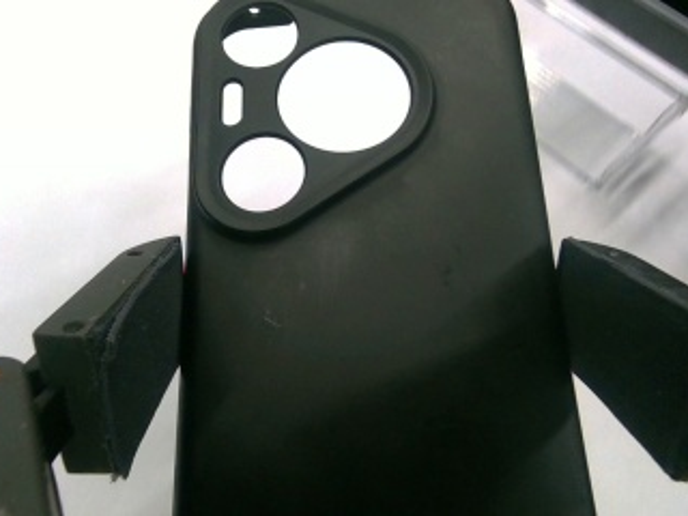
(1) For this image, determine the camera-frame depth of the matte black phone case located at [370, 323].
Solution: around 9.2 cm
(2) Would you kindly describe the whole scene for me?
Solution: A black phone case with several camera cutouts is positioned between two dark gripper fingers. The surface behind it is white, and a clear, transparent object can be seen at the upper right.
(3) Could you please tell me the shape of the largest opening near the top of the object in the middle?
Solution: The largest opening is round.
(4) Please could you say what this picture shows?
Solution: The picture shows a black phone case between the dark fingers of a gripper, over a white surface.
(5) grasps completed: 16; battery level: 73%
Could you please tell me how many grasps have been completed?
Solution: 16 grasps have been completed.
